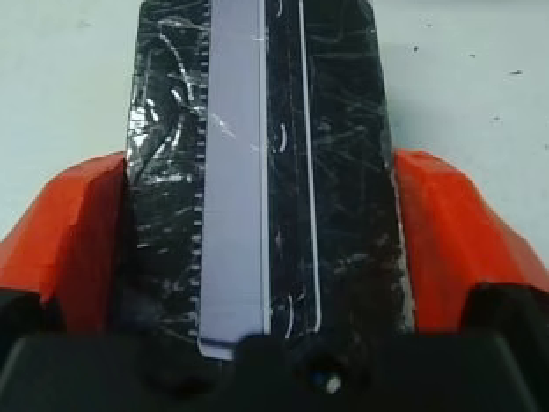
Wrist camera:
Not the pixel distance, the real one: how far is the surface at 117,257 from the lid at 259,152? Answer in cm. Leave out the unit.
3.8
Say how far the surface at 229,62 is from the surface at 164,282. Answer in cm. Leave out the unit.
5.6
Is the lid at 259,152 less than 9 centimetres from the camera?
No.
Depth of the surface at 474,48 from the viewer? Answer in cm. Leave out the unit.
17.4
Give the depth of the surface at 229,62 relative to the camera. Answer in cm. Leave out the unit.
12.8
